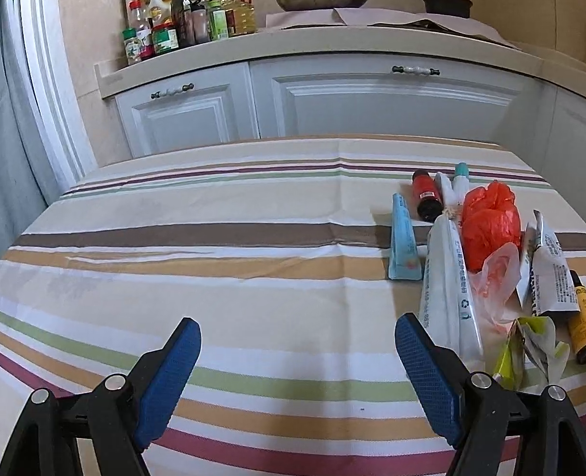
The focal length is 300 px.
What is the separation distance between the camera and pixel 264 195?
30.2 cm

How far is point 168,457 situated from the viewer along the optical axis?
10.9 cm

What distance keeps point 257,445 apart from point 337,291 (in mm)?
110

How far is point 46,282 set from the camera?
8.87 inches

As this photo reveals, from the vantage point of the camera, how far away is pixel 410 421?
0.382ft

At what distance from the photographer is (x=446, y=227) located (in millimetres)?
174

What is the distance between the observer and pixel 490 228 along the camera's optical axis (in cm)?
16.9

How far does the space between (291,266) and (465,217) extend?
0.14 metres

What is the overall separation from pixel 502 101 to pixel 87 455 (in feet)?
3.18

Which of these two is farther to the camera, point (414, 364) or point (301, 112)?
point (301, 112)

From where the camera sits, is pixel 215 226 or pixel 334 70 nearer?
pixel 215 226

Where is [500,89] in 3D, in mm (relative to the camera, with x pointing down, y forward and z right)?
(-399, 565, 547)

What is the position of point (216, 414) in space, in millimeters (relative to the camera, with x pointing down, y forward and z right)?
(91, 130, -40)

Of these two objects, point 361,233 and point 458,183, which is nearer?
point 361,233

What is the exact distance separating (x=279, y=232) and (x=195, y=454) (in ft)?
0.59

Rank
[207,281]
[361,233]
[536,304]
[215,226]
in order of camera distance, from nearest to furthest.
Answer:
1. [536,304]
2. [207,281]
3. [361,233]
4. [215,226]

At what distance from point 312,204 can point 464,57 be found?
2.024 feet

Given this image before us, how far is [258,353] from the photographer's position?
0.16 meters

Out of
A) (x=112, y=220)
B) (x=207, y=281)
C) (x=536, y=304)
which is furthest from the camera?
(x=112, y=220)

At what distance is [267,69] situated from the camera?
2.013ft

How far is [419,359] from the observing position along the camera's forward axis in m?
0.09

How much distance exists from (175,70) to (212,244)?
1.945ft

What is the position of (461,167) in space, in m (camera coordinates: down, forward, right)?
(-0.083, 0.296, 0.195)
